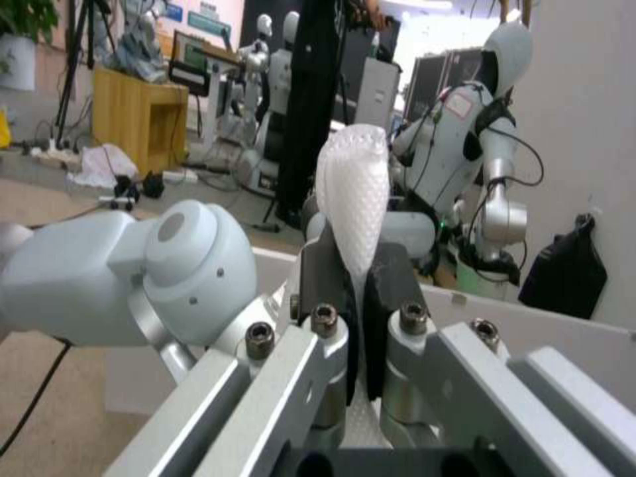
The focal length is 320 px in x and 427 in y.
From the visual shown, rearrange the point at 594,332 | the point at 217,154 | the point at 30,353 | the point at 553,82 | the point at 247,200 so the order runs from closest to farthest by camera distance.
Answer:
the point at 30,353
the point at 594,332
the point at 553,82
the point at 247,200
the point at 217,154

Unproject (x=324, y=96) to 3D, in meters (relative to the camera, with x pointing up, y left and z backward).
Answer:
(0.732, -0.043, -2.217)

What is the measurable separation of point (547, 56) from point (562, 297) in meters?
1.09

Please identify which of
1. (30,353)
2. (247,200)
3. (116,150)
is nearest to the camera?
(30,353)

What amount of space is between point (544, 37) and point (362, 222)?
8.012 feet

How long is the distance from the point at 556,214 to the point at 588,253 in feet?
0.91

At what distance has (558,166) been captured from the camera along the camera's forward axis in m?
1.75

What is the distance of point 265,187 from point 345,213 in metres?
2.81

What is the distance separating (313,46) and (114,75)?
141.1 centimetres

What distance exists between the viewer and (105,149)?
6.887ft

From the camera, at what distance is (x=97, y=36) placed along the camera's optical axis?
2.65m

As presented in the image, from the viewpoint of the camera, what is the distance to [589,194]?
5.149 feet

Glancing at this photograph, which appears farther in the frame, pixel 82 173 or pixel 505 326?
pixel 82 173

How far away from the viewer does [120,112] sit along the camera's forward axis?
7.534 feet

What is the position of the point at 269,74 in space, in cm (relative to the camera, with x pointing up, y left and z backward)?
(114.8, 46.0, -300.7)

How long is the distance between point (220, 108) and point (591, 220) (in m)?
3.65

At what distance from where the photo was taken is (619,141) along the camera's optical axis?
146.6 centimetres

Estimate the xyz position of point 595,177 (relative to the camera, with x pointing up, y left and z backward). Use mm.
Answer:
(220, -1335, -1552)

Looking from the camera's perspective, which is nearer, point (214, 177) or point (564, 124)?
point (564, 124)

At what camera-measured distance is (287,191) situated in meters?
2.43

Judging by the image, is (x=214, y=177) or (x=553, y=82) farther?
(x=214, y=177)

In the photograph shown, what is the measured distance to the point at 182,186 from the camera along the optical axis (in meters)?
2.53

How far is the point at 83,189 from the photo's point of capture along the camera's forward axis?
193.5 cm
